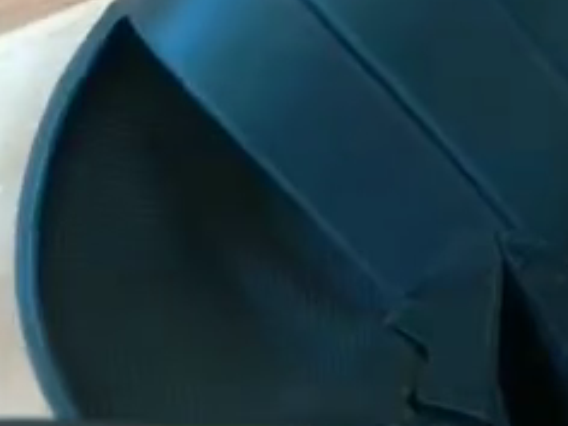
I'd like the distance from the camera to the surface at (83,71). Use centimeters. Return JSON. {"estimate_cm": 15.7}
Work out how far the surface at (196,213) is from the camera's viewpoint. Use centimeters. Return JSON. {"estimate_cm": 16.7}
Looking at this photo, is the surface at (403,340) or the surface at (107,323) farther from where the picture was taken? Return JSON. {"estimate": "surface at (107,323)"}
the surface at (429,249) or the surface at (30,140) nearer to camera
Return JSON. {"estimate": "surface at (429,249)"}
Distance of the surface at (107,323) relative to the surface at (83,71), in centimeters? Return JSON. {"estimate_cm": 4.9}
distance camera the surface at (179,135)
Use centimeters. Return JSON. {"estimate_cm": 16.4}
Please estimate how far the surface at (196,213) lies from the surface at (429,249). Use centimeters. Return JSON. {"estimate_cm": 5.0}
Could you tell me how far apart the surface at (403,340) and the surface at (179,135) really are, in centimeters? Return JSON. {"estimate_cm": 10.2}
